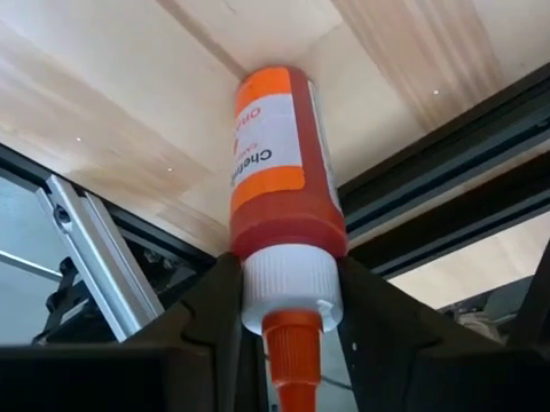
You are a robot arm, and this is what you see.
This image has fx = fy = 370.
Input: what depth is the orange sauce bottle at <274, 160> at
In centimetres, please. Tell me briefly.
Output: It's about 11.1 cm away.
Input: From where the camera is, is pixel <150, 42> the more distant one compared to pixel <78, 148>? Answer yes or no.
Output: No
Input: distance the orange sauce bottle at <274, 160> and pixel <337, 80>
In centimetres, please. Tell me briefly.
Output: About 6.9 cm, straight-line.
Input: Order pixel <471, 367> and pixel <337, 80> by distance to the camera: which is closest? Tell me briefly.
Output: Pixel <471, 367> is in front.
